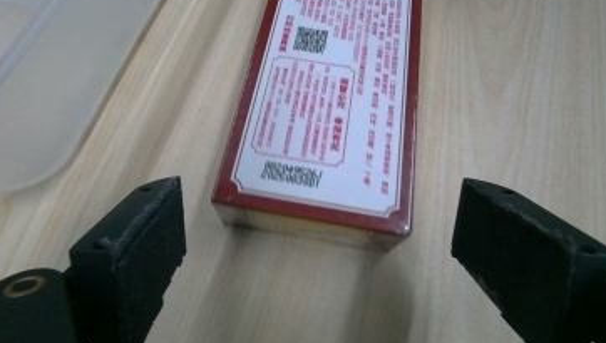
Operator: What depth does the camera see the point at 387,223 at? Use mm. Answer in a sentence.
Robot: From where the picture was taken, the point at 387,223 is about 106 mm away.
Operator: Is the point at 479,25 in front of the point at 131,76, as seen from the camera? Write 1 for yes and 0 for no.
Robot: 0
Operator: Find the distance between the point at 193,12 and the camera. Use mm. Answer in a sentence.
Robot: Along the camera's viewing axis, the point at 193,12 is 167 mm out.
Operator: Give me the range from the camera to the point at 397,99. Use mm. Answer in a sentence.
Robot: In this image, the depth of the point at 397,99 is roughly 122 mm.
